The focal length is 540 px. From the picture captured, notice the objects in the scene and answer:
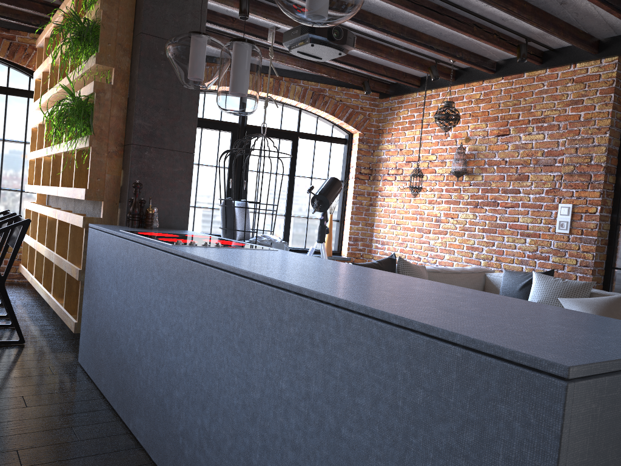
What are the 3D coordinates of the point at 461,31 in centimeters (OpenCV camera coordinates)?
(122, -165, 435)

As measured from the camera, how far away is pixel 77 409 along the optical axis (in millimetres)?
2539

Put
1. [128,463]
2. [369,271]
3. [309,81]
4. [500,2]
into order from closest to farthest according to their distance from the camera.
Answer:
[369,271] < [128,463] < [500,2] < [309,81]

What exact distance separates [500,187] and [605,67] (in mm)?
1378

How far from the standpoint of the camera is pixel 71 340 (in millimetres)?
3712

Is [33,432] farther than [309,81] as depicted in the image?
No

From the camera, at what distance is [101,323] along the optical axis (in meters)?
2.82

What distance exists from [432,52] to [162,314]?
387 centimetres

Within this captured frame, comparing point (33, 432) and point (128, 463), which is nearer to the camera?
point (128, 463)

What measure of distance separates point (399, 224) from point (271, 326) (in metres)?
5.19

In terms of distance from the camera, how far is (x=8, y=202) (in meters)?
38.4

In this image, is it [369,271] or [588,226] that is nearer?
[369,271]

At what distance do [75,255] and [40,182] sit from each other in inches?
76.6

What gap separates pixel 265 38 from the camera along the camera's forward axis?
5062 mm

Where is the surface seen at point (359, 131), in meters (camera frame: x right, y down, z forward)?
(0.62, -1.33, 6.78)

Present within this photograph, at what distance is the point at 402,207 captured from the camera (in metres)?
6.43

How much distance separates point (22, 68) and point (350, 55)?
348 centimetres

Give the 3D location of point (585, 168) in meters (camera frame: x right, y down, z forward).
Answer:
(2.37, -0.58, 4.63)

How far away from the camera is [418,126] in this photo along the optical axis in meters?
6.29

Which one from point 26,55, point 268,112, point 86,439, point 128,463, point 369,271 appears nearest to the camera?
point 369,271

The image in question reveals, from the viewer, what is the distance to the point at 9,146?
125 feet

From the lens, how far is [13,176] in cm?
3843

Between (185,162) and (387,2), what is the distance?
188 centimetres
